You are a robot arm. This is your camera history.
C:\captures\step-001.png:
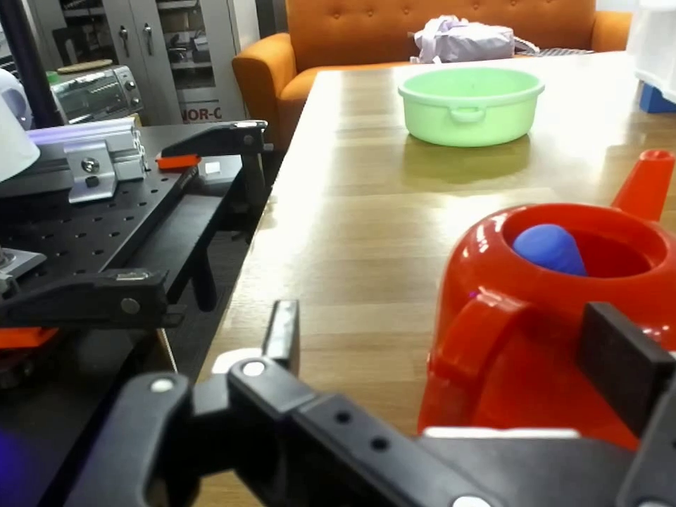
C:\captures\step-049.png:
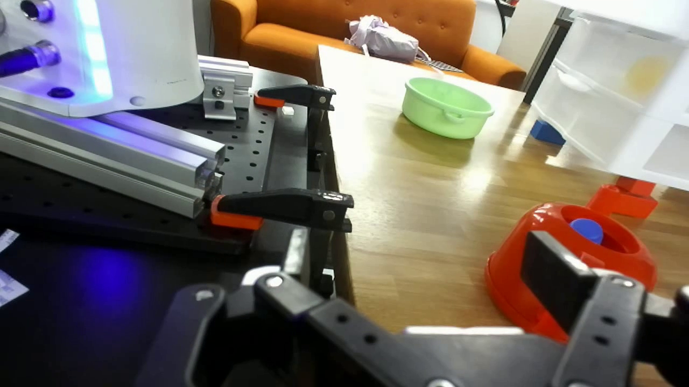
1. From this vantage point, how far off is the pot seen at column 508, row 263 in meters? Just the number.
0.315
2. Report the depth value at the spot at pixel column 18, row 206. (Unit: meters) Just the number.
0.262
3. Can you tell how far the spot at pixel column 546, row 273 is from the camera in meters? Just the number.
0.143
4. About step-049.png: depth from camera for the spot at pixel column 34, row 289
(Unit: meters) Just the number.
0.231
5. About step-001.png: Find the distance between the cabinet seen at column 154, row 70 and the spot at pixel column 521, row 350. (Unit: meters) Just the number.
2.508
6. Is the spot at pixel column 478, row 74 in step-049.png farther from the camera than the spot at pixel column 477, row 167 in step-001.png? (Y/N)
Y
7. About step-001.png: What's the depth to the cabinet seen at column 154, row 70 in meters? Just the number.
2.350
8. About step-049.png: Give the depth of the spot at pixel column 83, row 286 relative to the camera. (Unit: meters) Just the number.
0.241
